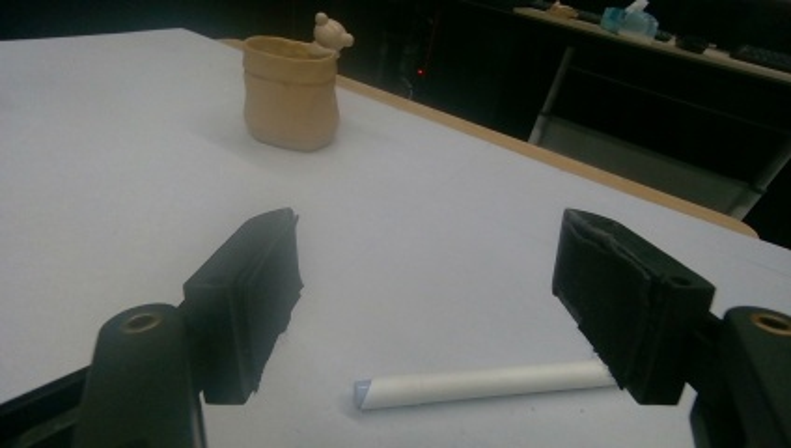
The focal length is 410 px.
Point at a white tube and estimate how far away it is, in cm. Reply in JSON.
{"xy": [411, 389], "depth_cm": 17.2}
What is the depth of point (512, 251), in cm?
28.7
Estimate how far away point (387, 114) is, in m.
0.467
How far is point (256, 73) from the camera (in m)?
0.322
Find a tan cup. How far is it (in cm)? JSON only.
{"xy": [290, 75], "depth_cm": 32.0}
